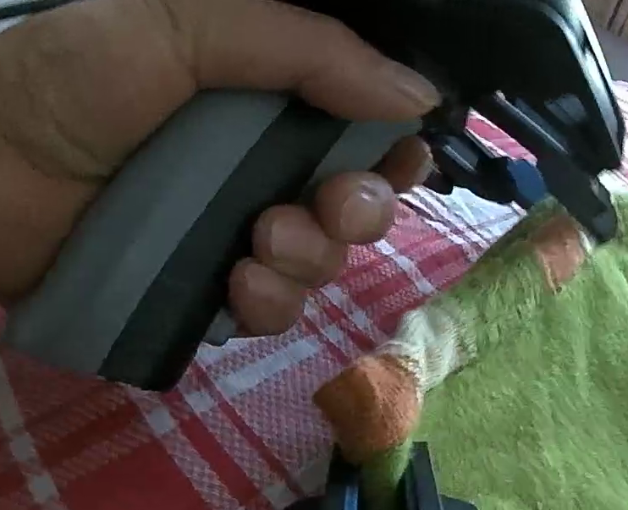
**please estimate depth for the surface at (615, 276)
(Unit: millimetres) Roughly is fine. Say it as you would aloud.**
Two hundred millimetres.

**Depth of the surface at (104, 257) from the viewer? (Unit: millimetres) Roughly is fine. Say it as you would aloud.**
Ninety-five millimetres.

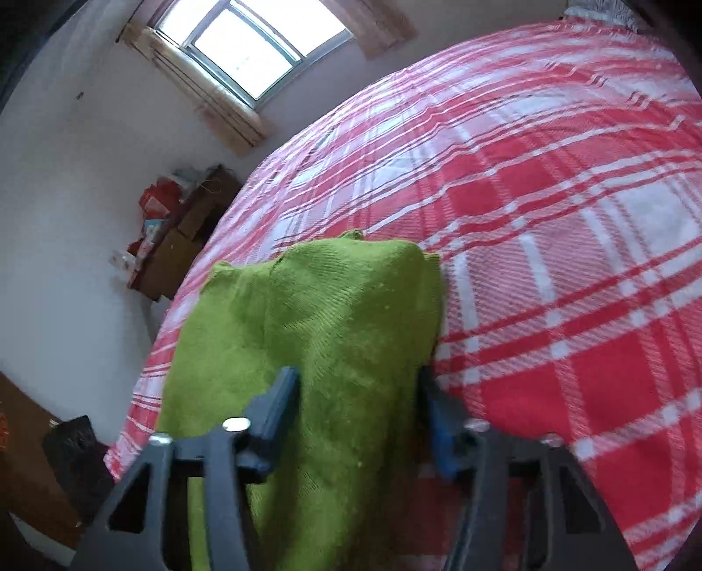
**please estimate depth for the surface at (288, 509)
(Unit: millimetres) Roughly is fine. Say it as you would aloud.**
Ninety-two millimetres.

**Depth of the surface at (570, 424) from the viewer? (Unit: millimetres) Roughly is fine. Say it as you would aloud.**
Sixty-seven millimetres.

